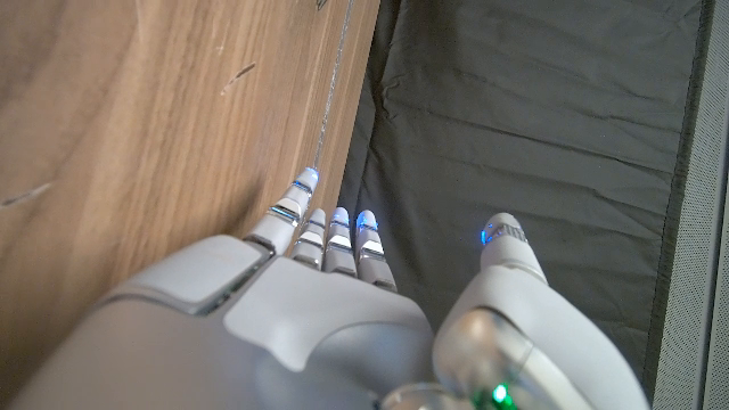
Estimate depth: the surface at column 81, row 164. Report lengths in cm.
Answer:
Approximately 7.9cm.
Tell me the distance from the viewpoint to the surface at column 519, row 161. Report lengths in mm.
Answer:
Approximately 614mm.
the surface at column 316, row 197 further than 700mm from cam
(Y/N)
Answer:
N.
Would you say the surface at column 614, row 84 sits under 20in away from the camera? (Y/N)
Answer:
N.
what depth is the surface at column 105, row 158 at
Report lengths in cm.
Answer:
Approximately 8.6cm.
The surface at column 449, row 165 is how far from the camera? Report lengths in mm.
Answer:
Approximately 612mm.
